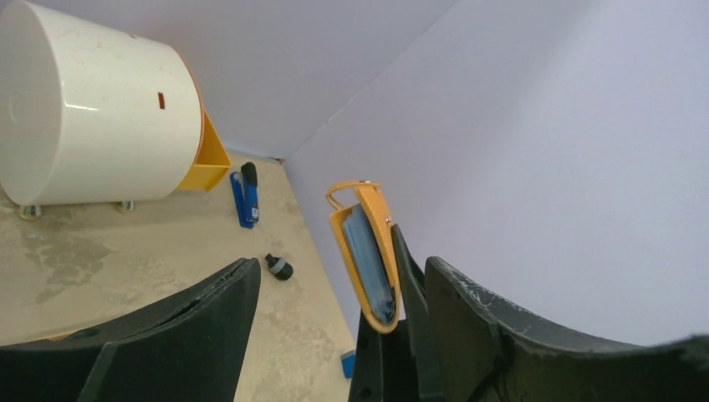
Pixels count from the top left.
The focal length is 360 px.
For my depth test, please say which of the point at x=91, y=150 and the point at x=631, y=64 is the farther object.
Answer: the point at x=631, y=64
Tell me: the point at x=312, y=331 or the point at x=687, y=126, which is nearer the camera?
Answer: the point at x=687, y=126
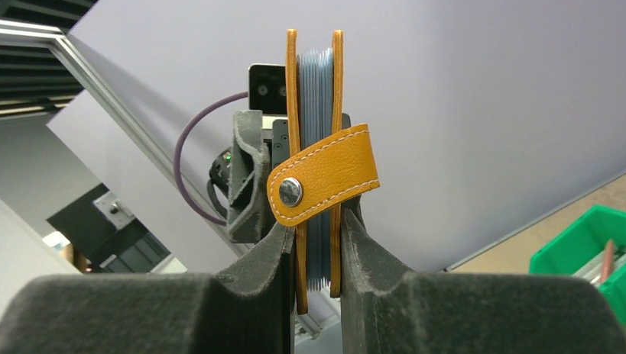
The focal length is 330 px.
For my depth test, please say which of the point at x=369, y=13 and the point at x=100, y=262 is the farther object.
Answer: the point at x=100, y=262
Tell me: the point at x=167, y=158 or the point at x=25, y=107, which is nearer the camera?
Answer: the point at x=167, y=158
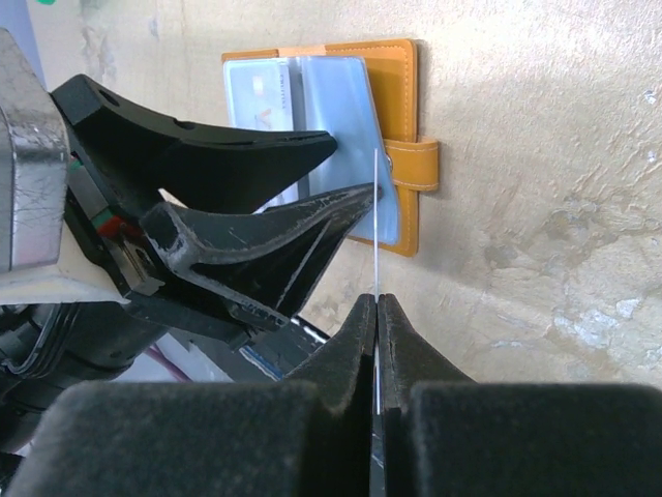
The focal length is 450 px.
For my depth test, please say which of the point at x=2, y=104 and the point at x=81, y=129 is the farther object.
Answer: the point at x=81, y=129
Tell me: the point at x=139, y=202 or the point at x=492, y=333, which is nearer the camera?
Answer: the point at x=139, y=202
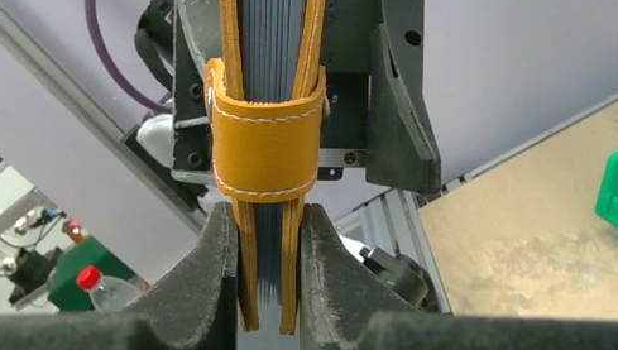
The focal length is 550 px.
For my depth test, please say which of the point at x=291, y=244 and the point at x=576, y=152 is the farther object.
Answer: the point at x=576, y=152
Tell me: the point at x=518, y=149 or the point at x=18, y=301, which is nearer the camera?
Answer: the point at x=518, y=149
